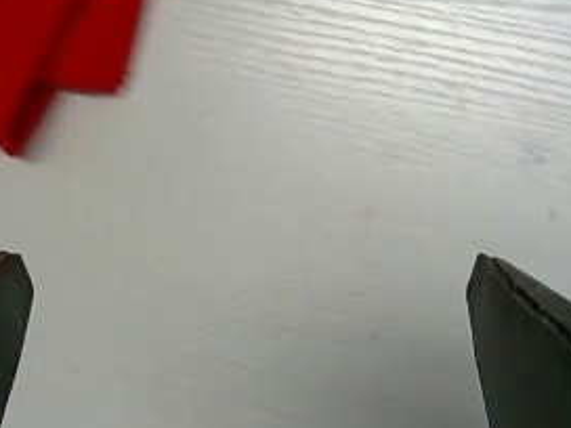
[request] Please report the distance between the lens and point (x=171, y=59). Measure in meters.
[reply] It's about 0.378 m away.
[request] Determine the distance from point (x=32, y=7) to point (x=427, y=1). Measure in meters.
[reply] About 0.176 m apart.
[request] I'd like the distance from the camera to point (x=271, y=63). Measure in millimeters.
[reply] It's roughly 367 mm from the lens.
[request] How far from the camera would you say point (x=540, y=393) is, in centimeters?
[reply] Around 11.3 cm.
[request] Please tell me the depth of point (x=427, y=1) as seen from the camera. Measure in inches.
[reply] Looks like 13.8 in.
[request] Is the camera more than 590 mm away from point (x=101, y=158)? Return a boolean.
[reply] false
